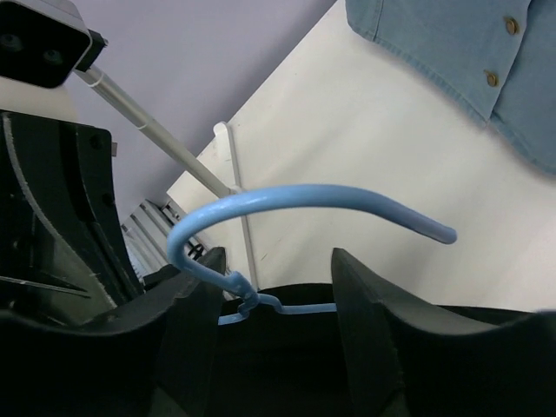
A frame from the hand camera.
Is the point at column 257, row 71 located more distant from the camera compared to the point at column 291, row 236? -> Yes.
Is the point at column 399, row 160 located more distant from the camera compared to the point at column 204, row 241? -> No.
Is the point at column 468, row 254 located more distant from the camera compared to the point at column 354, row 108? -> No.
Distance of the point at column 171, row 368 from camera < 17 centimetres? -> Yes.
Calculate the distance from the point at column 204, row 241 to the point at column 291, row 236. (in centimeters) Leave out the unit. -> 17.4
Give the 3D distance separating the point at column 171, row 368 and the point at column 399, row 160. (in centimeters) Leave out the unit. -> 53.0
